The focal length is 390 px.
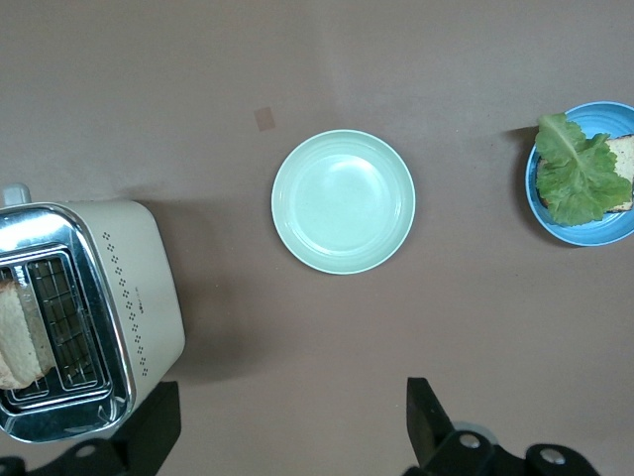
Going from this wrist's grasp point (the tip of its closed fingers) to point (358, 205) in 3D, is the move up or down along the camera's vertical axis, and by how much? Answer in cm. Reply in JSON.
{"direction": "up", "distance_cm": 11.4}

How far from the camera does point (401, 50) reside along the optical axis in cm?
52.8

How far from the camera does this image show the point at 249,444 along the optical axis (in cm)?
60.0

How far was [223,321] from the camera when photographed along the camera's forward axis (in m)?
0.57

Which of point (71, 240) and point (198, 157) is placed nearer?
point (71, 240)

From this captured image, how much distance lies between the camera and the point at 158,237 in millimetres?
532

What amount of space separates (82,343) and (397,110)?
48.8 centimetres

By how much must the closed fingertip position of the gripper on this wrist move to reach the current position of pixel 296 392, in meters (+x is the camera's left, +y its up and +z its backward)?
(0.026, -0.168, -0.425)

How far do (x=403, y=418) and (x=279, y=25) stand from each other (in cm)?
60.7

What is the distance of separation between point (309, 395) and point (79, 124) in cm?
51.8

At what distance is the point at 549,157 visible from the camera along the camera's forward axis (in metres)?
0.51

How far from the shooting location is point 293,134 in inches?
21.32

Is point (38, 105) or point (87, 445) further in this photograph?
point (38, 105)

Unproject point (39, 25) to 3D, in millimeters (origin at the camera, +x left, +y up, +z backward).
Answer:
(383, 296, -521)

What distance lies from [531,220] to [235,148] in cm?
44.2

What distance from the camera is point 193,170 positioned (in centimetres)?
54.6

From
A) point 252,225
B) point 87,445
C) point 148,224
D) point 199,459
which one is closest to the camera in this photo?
point 87,445

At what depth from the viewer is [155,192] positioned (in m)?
0.55

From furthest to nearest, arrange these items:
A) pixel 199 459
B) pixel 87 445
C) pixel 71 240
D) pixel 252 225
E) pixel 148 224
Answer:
pixel 199 459 > pixel 252 225 > pixel 148 224 > pixel 71 240 > pixel 87 445

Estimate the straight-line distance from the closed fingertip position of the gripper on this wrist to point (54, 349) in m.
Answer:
0.36

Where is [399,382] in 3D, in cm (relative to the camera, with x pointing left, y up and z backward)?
(-12.2, -21.5, -58.8)

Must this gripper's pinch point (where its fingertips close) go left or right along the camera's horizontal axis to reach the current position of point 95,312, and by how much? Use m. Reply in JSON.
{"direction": "left", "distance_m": 0.217}

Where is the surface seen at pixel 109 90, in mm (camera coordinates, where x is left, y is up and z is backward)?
(295, 212, -532)

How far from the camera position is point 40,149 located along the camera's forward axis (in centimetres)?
54.1

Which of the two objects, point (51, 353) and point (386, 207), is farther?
point (386, 207)

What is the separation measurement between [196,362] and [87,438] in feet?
0.53
